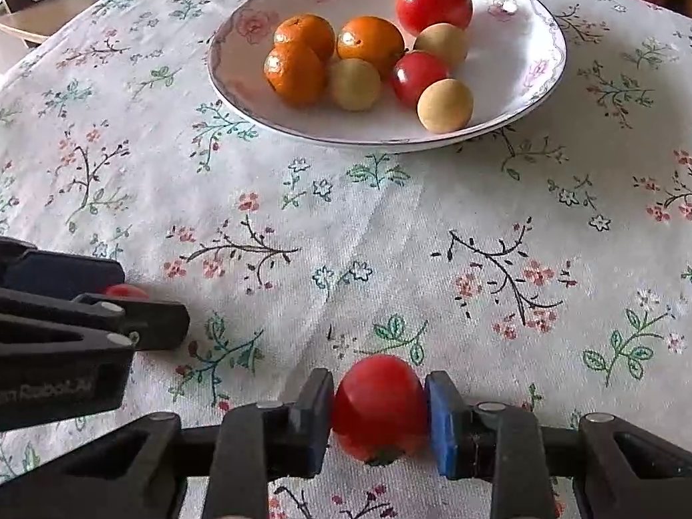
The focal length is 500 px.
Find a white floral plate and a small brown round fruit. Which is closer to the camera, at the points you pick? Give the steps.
White floral plate: at (512, 69), depth ≈ 24.6 cm
Small brown round fruit: at (445, 105), depth ≈ 20.4 cm
Depths: 20.4 < 24.6
Closer to the camera: small brown round fruit
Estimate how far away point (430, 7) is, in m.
0.244
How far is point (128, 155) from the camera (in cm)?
24.6
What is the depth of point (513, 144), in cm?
23.3
